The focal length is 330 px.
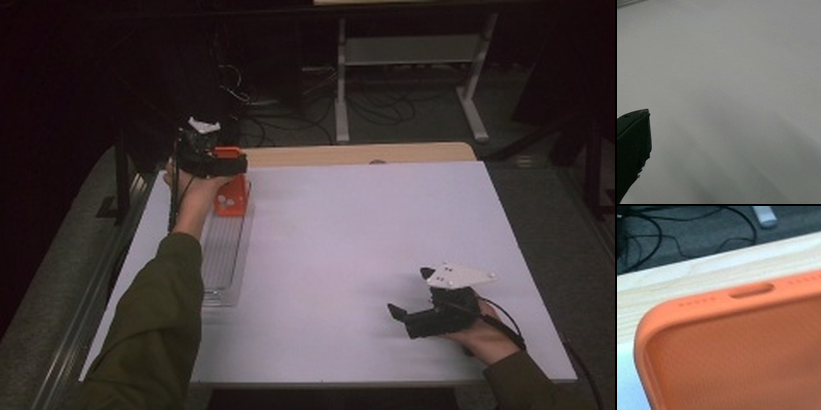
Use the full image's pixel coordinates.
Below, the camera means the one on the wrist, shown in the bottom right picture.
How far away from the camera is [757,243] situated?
1.315m

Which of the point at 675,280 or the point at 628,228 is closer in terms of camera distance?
the point at 675,280

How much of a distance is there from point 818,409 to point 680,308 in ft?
0.212

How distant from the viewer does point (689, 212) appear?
1.472 meters

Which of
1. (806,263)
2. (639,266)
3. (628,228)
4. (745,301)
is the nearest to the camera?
(745,301)

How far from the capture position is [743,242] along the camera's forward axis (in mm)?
1330

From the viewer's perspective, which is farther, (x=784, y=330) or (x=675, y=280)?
(x=675, y=280)

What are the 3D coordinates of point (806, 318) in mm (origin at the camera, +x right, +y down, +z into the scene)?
(27, 3, 104)

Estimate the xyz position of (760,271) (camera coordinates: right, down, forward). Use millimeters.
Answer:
(41, -36, 323)

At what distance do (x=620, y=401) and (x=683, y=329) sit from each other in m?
0.160

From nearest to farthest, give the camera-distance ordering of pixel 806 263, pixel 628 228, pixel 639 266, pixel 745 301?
pixel 745 301 → pixel 806 263 → pixel 639 266 → pixel 628 228

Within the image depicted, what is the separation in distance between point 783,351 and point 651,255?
128.1cm

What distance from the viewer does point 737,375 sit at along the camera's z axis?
11.3cm

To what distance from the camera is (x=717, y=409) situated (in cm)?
11.9

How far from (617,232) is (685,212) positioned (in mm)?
307

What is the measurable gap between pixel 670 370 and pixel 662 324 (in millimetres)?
18

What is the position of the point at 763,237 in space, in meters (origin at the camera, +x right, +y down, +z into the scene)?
(0.181, -0.287, 1.332)

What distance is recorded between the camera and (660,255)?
4.369 feet

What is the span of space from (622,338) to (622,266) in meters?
1.084

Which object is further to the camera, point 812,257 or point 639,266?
point 639,266

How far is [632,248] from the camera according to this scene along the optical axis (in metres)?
1.370

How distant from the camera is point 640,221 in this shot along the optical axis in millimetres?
1468

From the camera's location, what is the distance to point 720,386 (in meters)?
0.114
